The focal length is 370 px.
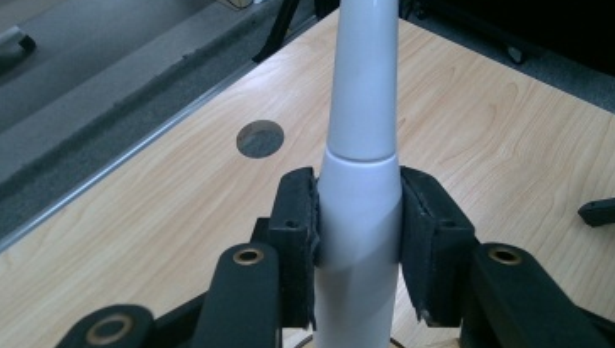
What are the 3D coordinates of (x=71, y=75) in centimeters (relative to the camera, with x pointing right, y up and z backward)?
(-88.5, 37.2, -139.9)

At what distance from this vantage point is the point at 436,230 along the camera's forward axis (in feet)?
0.243

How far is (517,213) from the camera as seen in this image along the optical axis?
1.002 feet

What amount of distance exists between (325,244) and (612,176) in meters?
0.347

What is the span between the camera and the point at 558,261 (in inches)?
11.06

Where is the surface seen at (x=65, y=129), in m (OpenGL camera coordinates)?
(-0.815, 0.150, -1.252)

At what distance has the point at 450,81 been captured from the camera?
1.295ft

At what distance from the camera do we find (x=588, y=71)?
3.862 feet

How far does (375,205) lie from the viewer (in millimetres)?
89

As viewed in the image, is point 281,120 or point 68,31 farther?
point 68,31

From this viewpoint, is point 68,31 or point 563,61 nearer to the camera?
point 563,61

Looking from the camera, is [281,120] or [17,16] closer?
[281,120]

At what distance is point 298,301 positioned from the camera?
79 mm

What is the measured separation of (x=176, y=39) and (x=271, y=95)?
1223 mm

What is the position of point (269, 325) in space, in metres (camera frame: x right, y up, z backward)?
(-0.006, -0.023, -0.055)

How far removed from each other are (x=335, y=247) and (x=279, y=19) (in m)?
1.352

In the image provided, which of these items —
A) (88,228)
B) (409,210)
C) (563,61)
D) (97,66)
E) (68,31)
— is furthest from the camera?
(68,31)

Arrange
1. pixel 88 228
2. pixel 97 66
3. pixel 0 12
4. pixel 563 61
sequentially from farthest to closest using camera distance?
pixel 97 66 → pixel 563 61 → pixel 0 12 → pixel 88 228

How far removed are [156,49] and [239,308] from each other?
1.568 m

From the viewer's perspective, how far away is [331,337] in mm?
111

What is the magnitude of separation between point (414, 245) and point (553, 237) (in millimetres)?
274

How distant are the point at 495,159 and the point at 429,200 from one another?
11.53 inches

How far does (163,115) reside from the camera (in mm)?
1247
